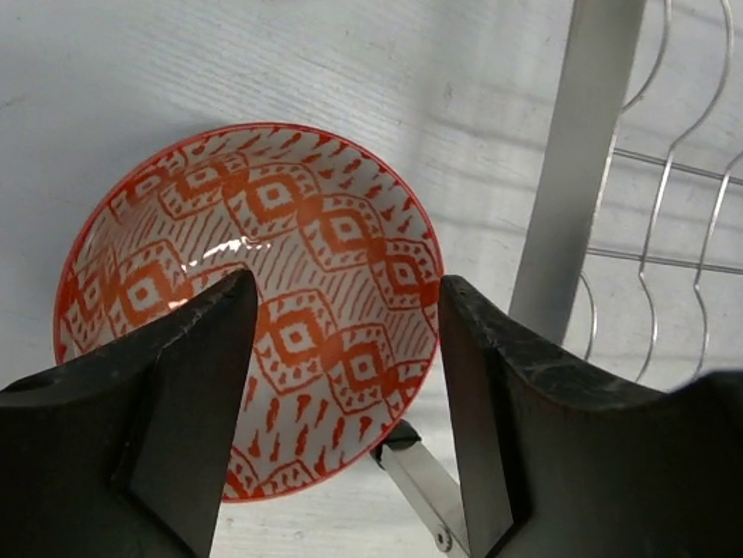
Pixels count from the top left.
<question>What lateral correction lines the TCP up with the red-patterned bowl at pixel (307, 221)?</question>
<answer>left: 1.5 centimetres</answer>
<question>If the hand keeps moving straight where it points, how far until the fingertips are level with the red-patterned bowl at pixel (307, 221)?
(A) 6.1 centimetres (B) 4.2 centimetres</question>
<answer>(B)</answer>
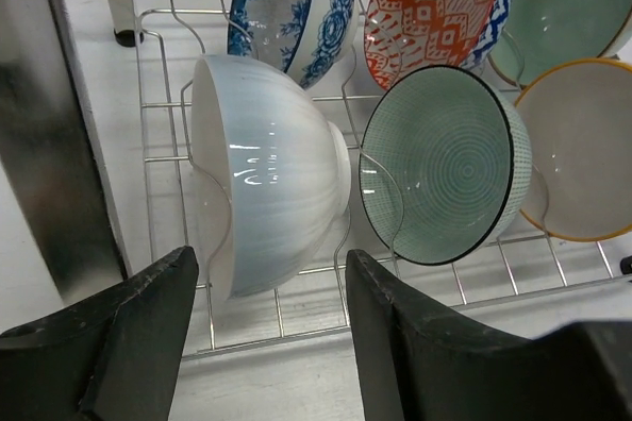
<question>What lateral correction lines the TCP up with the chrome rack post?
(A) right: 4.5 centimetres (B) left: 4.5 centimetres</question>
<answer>(B)</answer>
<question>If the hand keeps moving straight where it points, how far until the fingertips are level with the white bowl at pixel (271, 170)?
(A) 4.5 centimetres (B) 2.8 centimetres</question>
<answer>(B)</answer>
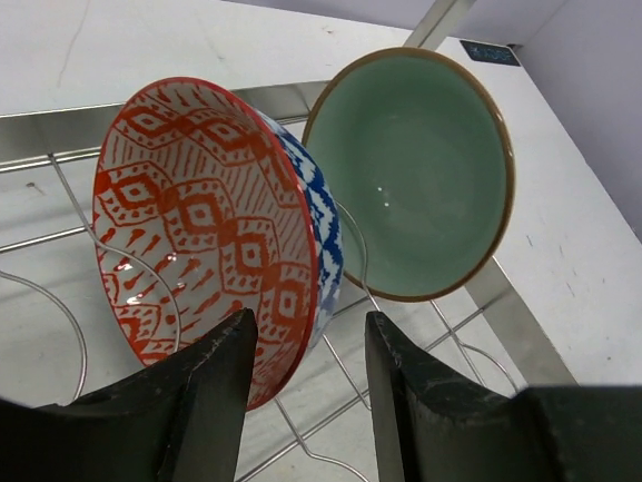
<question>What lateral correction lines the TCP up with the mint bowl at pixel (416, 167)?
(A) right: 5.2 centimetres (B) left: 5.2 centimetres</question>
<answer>(A)</answer>
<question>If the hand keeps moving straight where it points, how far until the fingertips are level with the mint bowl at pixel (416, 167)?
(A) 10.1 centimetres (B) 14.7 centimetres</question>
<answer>(A)</answer>
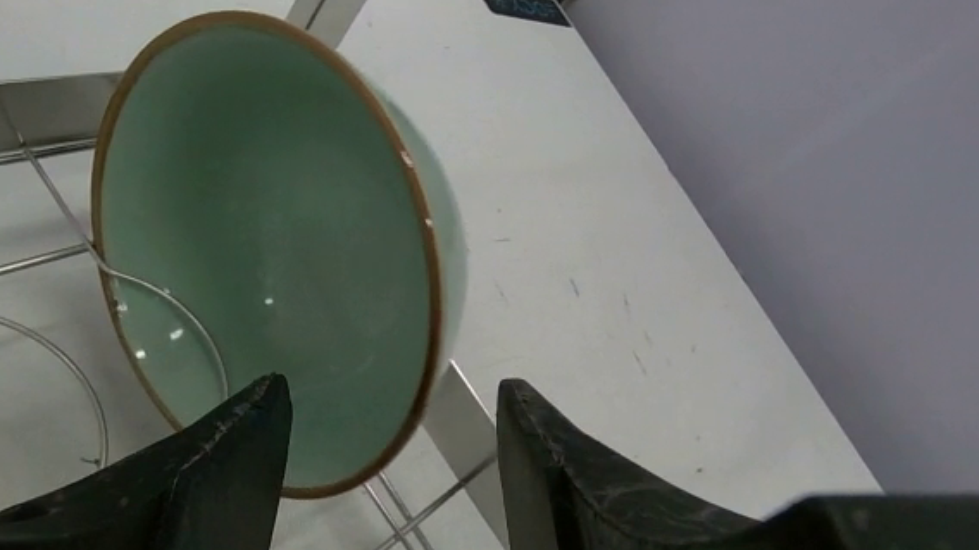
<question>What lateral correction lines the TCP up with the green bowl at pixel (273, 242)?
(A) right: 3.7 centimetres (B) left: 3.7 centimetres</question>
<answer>(B)</answer>
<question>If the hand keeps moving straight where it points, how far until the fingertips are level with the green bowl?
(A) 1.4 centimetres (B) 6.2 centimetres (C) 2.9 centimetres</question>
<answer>(B)</answer>
